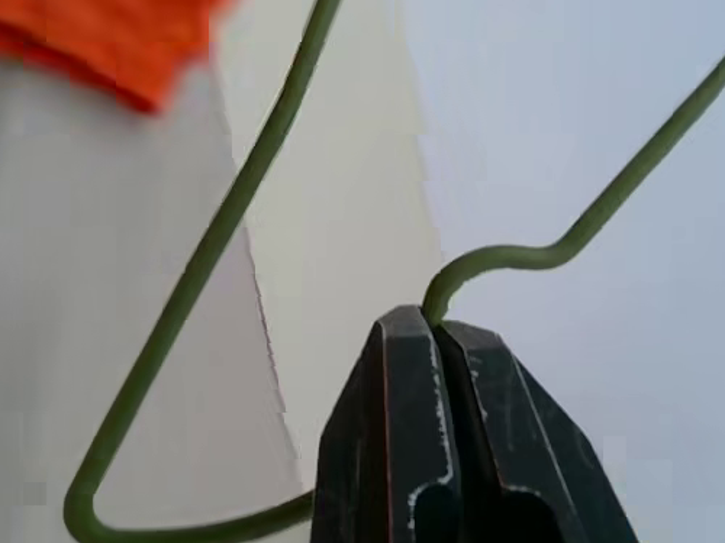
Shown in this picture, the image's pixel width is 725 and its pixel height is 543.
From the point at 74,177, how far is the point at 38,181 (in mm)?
18

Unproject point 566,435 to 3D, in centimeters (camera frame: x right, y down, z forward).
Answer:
(2.4, 1.9, 6.4)

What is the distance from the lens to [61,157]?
228mm

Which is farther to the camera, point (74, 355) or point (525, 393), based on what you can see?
point (74, 355)

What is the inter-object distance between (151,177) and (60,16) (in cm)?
7.5

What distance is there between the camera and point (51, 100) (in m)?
0.225

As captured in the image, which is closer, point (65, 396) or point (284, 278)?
point (65, 396)

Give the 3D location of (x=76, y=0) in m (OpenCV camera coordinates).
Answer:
(-0.110, -0.104, 0.227)

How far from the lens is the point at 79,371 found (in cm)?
22.4

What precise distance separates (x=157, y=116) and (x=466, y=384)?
0.256 m

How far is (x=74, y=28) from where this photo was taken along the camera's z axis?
0.226 metres

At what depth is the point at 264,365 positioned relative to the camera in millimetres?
358

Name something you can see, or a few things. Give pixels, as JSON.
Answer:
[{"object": "wire hanger", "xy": [267, 136]}]

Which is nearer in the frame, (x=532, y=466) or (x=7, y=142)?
(x=532, y=466)

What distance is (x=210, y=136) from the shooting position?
31.9cm

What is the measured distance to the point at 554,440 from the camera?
63 mm

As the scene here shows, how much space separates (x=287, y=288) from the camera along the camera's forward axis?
0.391 m

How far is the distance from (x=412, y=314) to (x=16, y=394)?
0.577 ft
